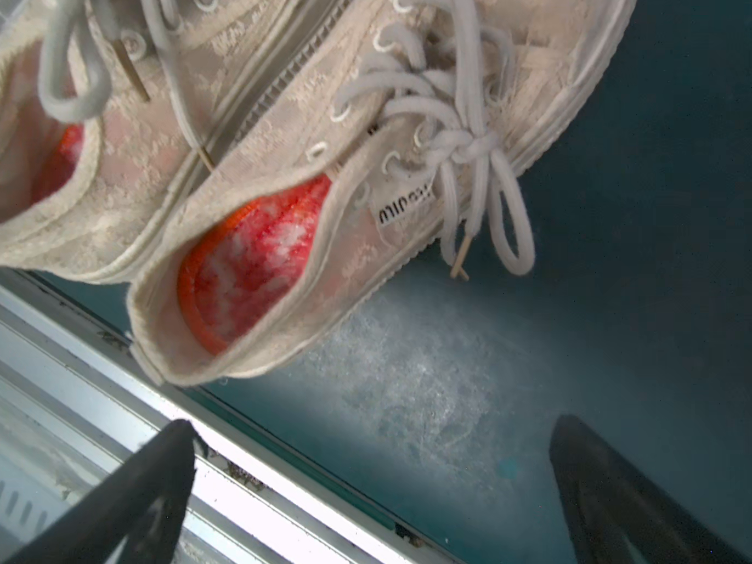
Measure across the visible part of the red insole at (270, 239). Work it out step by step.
Real size ≈ 7.4 cm
Edges: (186, 323), (330, 181)
Apparent size = √((330 − 186)² + (323 − 181)²) = 202 px
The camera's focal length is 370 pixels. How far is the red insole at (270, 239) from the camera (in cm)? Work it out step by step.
Depth = focal length × real size / apparent size = 370 × 7.4 / 202 = 13.6 cm
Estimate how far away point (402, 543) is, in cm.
19.9
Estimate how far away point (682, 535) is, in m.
0.065
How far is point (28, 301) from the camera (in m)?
0.226
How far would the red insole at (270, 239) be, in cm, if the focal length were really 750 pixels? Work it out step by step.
Depth = focal length × real size / apparent size = 750 × 7.4 / 202 = 27.5 cm
